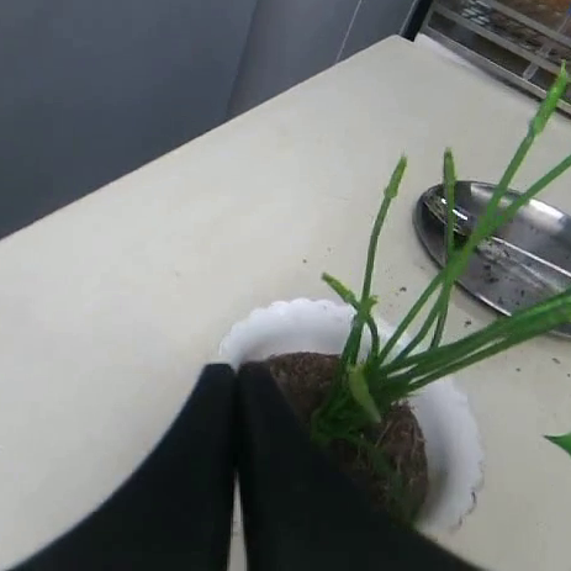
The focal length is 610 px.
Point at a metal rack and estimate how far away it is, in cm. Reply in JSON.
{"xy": [495, 27], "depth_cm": 84.8}
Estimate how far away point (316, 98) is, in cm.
69.5
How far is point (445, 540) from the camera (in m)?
0.327
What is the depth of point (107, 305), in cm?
39.7
